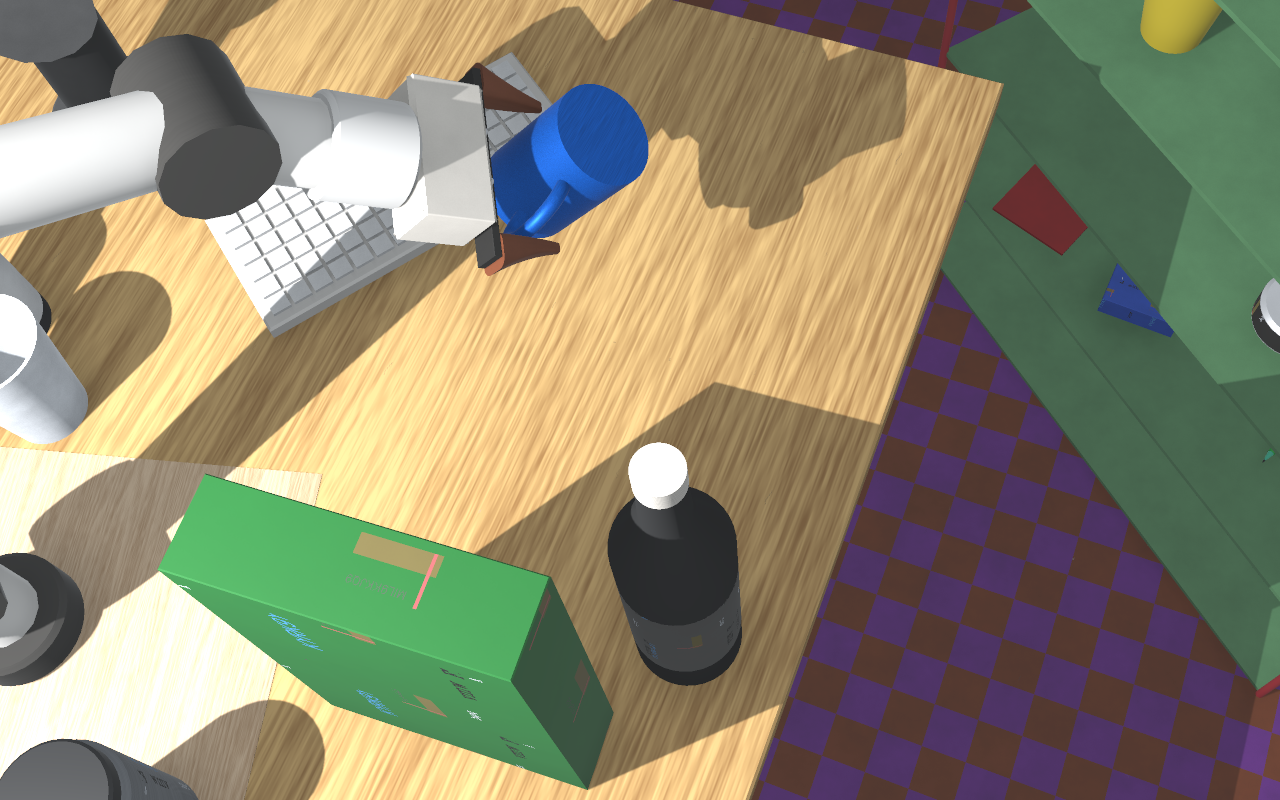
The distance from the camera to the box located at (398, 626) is 25.6 inches.
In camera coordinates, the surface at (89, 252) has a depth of 44.7 inches.
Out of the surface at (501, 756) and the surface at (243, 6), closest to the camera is the surface at (501, 756).
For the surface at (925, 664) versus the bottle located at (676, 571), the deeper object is the surface at (925, 664).
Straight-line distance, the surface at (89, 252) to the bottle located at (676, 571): 26.0 inches.
